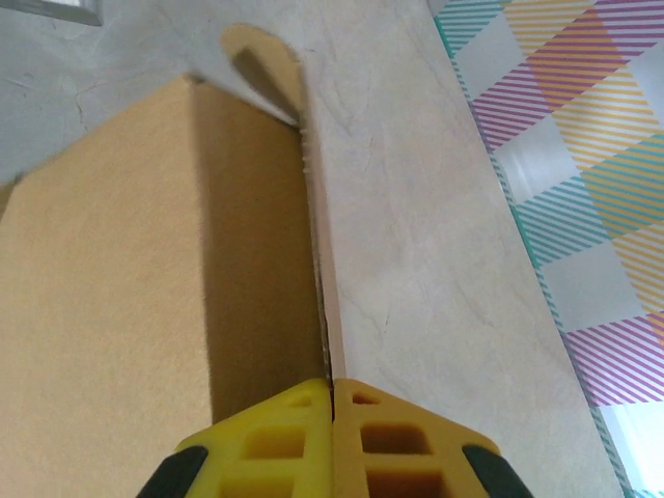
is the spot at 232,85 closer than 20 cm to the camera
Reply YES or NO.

NO

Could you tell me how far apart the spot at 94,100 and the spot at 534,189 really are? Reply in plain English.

My estimate is 49.9 cm.

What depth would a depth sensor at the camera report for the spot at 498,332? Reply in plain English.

Close to 41.6 cm.

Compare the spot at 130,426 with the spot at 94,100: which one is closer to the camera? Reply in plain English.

The spot at 130,426, by the look of it.

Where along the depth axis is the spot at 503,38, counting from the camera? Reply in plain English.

56.5 cm, roughly.

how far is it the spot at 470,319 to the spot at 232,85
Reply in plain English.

About 31.2 cm apart.

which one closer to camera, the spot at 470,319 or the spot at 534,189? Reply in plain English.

The spot at 470,319, it seems.

